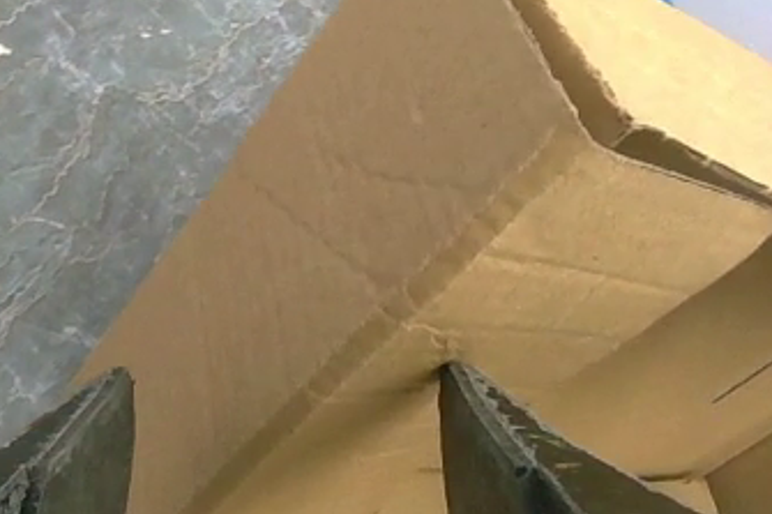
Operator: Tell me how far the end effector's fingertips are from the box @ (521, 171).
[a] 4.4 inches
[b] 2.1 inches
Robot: b
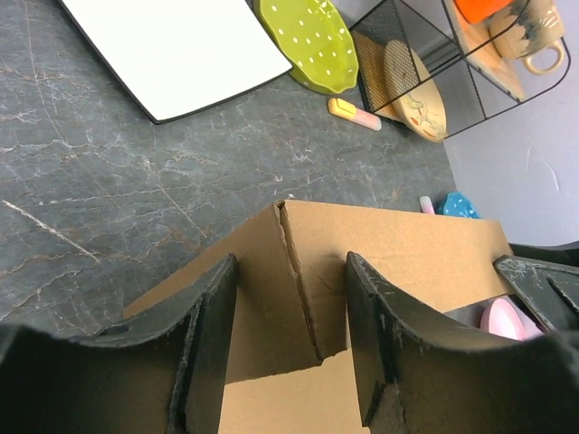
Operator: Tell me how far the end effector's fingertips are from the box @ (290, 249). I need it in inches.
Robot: 0.7 inches.
